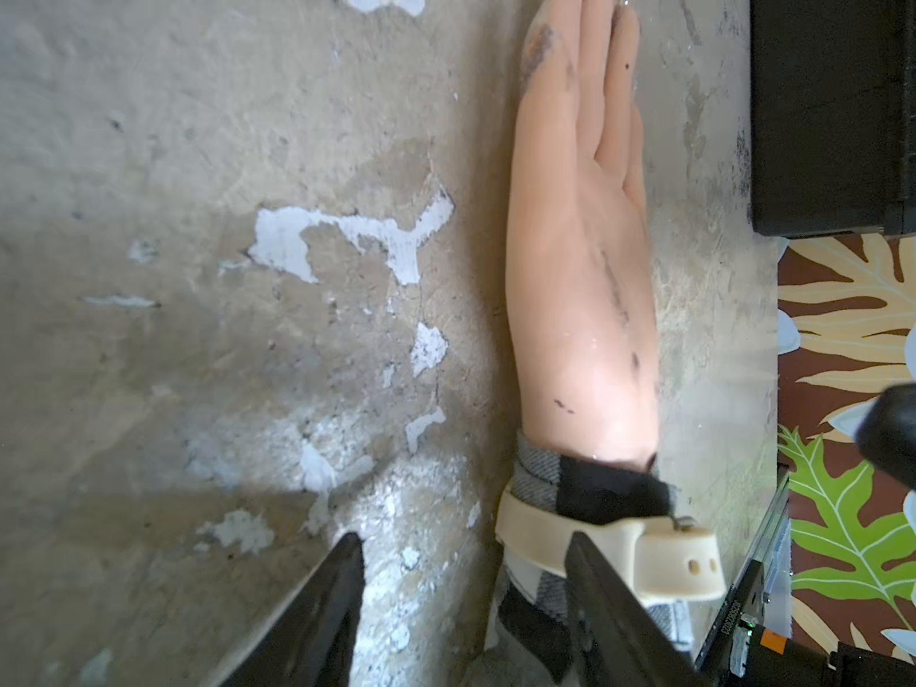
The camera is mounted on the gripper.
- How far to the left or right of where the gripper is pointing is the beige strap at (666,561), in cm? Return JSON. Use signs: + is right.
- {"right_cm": 5.1}
